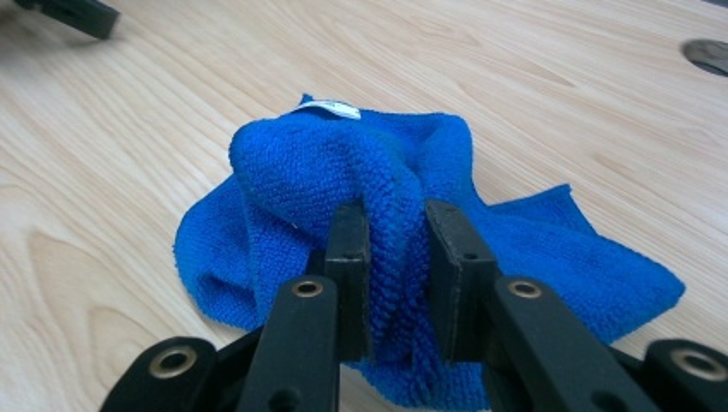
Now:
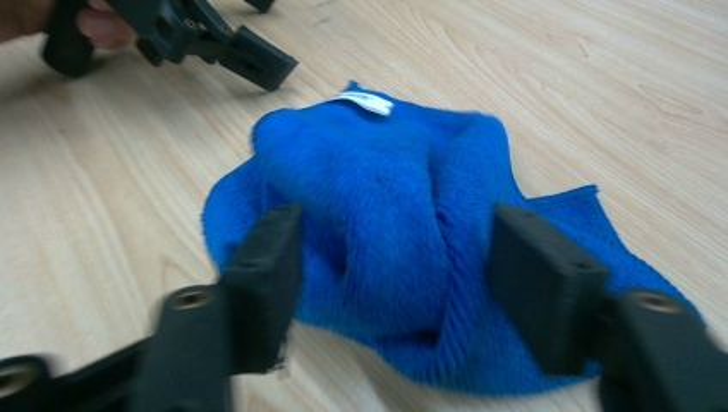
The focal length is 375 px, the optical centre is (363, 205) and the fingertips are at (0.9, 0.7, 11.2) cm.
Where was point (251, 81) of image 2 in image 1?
[76, 28]
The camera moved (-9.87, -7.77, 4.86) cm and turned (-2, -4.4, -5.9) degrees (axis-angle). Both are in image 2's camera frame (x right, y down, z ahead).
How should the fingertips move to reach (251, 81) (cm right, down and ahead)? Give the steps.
Same point in image 1: (76, 28)
Lens distortion: small
With the camera's turn undone = (76, 28) rotated by (2, 4.4, 5.9) degrees = (134, -5)
Parallax in x = 134 - 251 = -117 px
Pixels from centre = 134 - 363 = -229 px
Depth = (focal length · move right - pixels from centre · move ahead) / parallax = (375 · (-9.87) - (-229) · 4.86) / (-117) = (-3701.25 - (-1112.94)) / (-117) = -2588.31 / (-117) = 22.1 cm
Right of the camera = (x - centre x) · depth / focal length = (251 - 363) · 22.1 / 375 = -6.6 cm
Down from the camera = (y - centre y) · depth / focal length = (81 - 205) · 22.1 / 375 = -7.3 cm
Offset = (right, down, depth) - fingertips = (-6.6, -7.3, 22.1) - (0.9, 0.7, 11.2) = (-7.5, -8.0, 10.9) cm
Between the fingers? no
